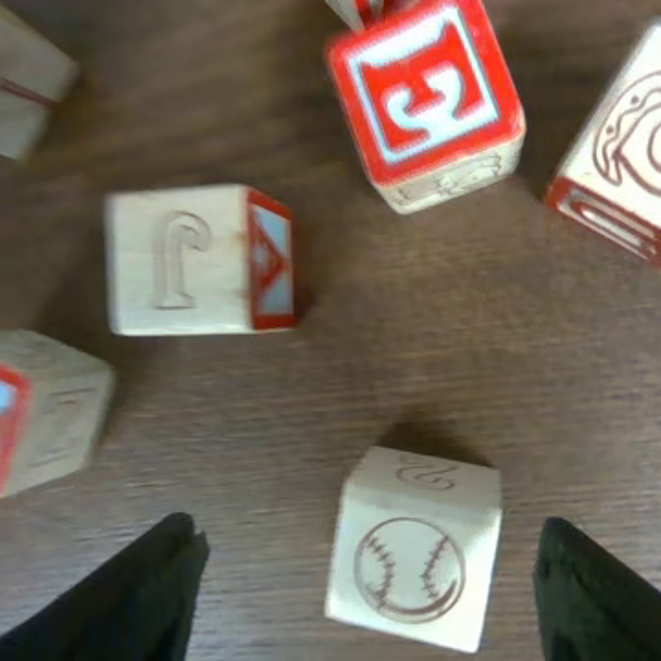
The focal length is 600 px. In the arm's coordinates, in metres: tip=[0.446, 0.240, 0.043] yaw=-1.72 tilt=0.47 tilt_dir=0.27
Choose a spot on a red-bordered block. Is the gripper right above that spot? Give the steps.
Red-bordered block: pixel (419, 70)
Going straight down, the gripper lands at: (385, 507)
Offset right in the image ≈ 0.007 m
Offset up in the image ≈ 0.084 m
Image right, in the arm's axes = (cos(yaw), sin(yaw)) = (cos(-1.72), sin(-1.72)) = (-0.149, -0.989)
Image up, in the arm's axes = (-sin(yaw), cos(yaw)) = (0.989, -0.149)
Move = offset right * image right + offset up * image up = 0.007 * (-0.149, -0.989) + 0.084 * (0.989, -0.149) = (0.082, -0.019) m
Target = tip + move = (0.446, 0.240) + (0.082, -0.019) = (0.528, 0.221) m
Length of the move = sqrt(0.082^2 + (-0.019)^2) = 0.084 m
Lined up (within 0.02 m)? 0.084 >= 0.02, so no
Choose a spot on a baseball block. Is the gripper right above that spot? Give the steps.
Baseball block: pixel (415, 544)
Going straight down, the gripper lands at: (385, 507)
Offset right in the image ≈ 0.006 m
Offset up in the image ≈ -0.006 m
Image right, in the arm's axes = (cos(yaw), sin(yaw)) = (cos(-1.72), sin(-1.72)) = (-0.149, -0.989)
Image up, in the arm's axes = (-sin(yaw), cos(yaw)) = (0.989, -0.149)
Move = offset right * image right + offset up * image up = 0.006 * (-0.149, -0.989) + (-0.006) * (0.989, -0.149) = (-0.007, -0.005) m
Target = tip + move = (0.446, 0.240) + (-0.007, -0.005) = (0.439, 0.235) m
Length of the move = sqrt((-0.007)^2 + (-0.005)^2) = 0.009 m
Lined up (within 0.02 m)? 0.009 < 0.02, so yes
